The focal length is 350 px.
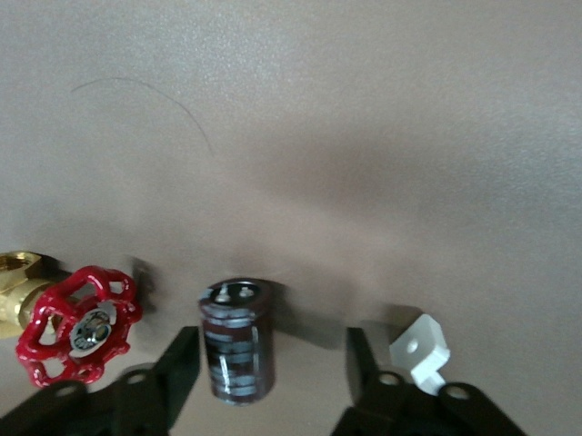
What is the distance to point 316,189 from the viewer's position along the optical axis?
0.144m

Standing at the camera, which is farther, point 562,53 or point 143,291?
point 143,291

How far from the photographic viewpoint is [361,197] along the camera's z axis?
14.2cm

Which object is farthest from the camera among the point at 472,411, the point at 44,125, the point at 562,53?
the point at 44,125

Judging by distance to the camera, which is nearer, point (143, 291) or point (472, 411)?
point (472, 411)

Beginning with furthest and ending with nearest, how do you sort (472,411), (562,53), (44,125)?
1. (44,125)
2. (562,53)
3. (472,411)

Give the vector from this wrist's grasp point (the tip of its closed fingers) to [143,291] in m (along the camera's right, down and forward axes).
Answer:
(-0.063, -0.029, 0.006)

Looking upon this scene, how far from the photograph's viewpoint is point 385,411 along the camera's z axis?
0.302 ft

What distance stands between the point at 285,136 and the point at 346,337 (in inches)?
3.50

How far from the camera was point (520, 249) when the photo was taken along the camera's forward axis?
140mm

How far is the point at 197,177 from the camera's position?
150mm

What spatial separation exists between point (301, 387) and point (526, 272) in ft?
0.375

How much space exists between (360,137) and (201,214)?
7.5cm

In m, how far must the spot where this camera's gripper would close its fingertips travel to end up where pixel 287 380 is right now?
0.020

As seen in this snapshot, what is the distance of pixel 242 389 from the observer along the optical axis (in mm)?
138

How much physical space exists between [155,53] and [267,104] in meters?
0.048

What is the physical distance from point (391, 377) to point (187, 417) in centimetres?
13.2

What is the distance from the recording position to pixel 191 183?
0.495 feet

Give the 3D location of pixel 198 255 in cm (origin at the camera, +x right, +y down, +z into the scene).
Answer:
(-4.3, 1.5, 16.1)

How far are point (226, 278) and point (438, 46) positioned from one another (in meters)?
0.126

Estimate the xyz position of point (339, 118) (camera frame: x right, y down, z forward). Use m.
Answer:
(0.017, -0.040, 0.135)

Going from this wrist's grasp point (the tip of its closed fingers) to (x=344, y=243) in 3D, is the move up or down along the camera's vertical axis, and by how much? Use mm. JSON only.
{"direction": "up", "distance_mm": 53}

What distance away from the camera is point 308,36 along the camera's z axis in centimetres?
12.8

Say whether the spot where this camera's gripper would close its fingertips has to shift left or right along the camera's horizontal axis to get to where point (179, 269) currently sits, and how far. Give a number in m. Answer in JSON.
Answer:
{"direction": "left", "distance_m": 0.043}

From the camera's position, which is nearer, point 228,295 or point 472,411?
point 472,411

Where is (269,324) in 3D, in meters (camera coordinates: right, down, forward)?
(-0.010, 0.043, 0.146)

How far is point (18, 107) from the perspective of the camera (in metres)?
0.152
